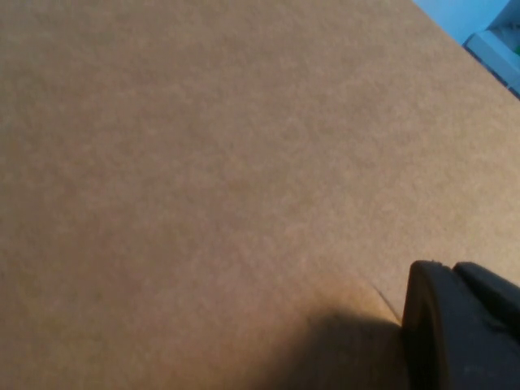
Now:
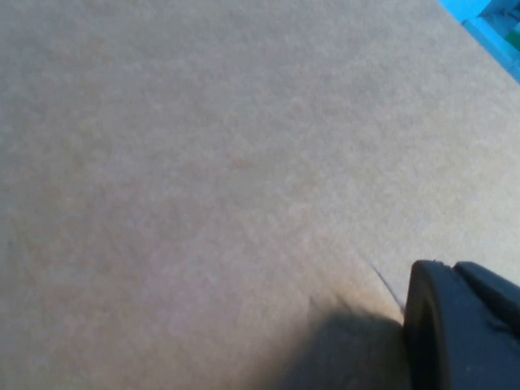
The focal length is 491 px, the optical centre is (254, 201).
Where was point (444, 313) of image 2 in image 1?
on the gripper
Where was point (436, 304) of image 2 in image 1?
on the gripper
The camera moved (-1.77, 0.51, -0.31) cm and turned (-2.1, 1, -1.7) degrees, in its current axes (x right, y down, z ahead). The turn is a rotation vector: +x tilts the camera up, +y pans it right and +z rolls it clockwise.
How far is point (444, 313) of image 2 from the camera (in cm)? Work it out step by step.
Match in image 1: it moves with the camera, so can't triangulate
Depth ≈ 8.0 cm
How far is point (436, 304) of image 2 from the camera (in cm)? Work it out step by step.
Match in image 1: it moves with the camera, so can't triangulate
Depth ≈ 8.7 cm
